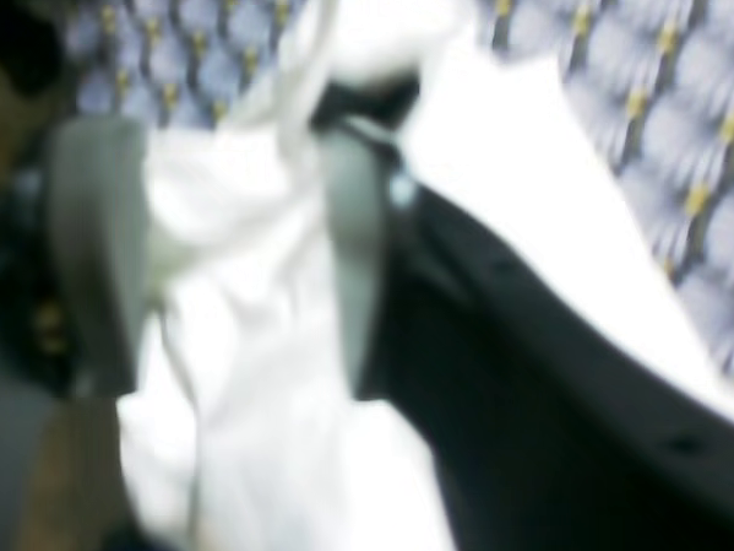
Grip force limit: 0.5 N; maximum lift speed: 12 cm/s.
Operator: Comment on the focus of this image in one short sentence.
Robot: The image is quite blurry, especially around the gripper.
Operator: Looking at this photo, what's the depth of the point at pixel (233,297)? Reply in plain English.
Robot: I'd say 22.9 cm.
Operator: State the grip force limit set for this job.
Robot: 0.5 N
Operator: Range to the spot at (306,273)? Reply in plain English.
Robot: 22.9 cm or so.
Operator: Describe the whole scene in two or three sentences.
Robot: A crumpled white cloth lies between the grey-padded jaws of a dark gripper. Behind it is a surface with a repeating pattern of pale bluish-grey rounded shapes and small yellow accents. A large black part extends toward the lower right.
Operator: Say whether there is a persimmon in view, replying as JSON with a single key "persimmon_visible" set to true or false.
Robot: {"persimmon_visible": false}
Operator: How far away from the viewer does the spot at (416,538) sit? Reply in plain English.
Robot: 20.8 cm from the camera.
